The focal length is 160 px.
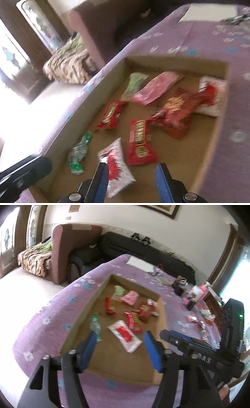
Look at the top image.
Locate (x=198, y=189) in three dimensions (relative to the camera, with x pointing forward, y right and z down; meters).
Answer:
(0.109, 0.062, 0.073)

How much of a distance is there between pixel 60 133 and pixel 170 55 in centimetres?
22.7

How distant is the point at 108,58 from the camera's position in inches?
56.95

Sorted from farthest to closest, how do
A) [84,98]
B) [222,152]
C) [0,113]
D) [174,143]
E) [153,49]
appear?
[0,113], [153,49], [84,98], [174,143], [222,152]

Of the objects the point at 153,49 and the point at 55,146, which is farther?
the point at 153,49

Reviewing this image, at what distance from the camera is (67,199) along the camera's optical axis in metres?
0.07

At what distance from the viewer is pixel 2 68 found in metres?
2.26

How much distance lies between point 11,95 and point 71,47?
5.005 ft

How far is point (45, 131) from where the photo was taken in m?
1.74

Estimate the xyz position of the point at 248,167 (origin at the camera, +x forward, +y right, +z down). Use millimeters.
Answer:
(124, 138, 67)

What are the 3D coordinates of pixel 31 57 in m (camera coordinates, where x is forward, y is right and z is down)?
(2.589, -1.775, -0.910)

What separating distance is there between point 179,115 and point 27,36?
10.586ft

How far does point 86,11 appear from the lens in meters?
1.12

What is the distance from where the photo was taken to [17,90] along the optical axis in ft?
8.28

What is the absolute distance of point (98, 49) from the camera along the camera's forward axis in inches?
52.47

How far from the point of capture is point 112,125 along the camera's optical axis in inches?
9.21

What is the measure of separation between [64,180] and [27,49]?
122.26 inches

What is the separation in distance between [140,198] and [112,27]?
1435 millimetres

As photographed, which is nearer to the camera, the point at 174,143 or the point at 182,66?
the point at 174,143

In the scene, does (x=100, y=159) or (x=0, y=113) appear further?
(x=0, y=113)

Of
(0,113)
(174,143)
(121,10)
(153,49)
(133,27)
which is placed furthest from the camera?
(0,113)

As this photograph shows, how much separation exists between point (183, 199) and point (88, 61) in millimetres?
1761

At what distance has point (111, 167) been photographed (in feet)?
0.59
